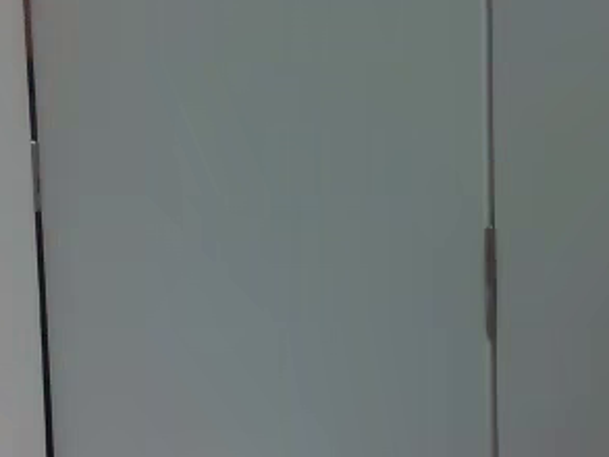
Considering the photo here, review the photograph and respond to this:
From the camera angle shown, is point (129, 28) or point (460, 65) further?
point (129, 28)

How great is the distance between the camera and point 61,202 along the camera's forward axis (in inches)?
31.58

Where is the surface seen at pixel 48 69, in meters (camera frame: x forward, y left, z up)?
(0.793, 0.157, 0.099)

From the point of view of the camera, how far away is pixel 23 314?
83.3cm

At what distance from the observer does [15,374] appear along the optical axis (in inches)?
32.92

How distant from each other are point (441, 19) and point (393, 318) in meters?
0.14

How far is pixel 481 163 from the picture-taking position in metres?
0.50

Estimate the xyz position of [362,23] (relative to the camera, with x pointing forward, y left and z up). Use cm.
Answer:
(54.6, -2.5, 9.0)

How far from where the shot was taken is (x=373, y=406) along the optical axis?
0.57m

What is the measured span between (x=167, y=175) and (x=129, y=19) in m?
0.09

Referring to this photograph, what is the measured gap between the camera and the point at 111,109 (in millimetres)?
736

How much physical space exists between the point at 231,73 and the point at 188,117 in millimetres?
51

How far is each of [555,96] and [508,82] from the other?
2.5 cm

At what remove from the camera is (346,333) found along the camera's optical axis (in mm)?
583

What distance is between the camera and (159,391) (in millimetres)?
731

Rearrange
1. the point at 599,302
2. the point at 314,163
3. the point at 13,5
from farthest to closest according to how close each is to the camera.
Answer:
1. the point at 13,5
2. the point at 314,163
3. the point at 599,302

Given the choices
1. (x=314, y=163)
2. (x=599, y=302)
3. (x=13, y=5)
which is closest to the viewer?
(x=599, y=302)

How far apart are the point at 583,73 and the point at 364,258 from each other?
15.5 centimetres

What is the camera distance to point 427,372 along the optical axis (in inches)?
21.24

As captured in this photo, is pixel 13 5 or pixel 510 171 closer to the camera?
pixel 510 171

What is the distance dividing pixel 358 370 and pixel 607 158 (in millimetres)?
184

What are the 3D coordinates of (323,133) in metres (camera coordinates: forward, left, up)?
(0.578, -0.008, 0.043)

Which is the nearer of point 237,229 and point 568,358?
point 568,358
